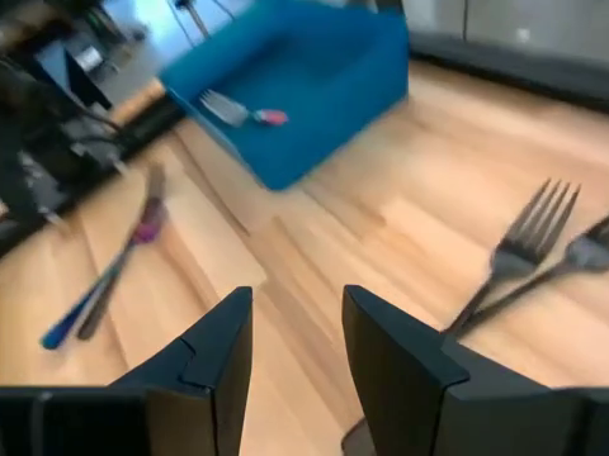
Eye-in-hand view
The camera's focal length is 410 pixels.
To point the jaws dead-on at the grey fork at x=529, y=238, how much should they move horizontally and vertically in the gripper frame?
right 15.6 cm, down 3.8 cm
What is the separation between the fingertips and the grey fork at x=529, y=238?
21.4 cm
